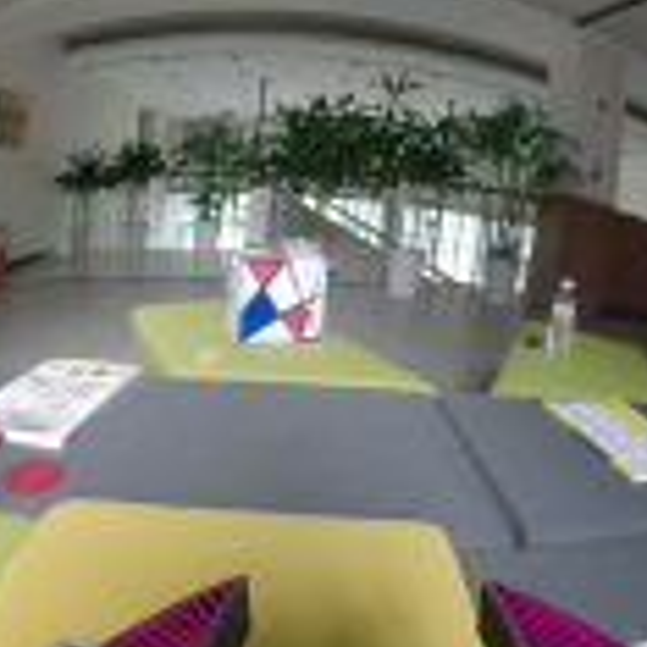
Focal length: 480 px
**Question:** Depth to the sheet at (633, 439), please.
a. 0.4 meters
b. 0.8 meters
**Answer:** b

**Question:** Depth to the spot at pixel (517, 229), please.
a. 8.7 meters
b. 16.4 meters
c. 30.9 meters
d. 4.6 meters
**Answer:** d

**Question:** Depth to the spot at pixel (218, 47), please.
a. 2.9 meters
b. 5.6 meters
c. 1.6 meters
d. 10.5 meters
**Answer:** b

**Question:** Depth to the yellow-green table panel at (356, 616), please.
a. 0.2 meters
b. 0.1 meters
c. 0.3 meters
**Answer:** c

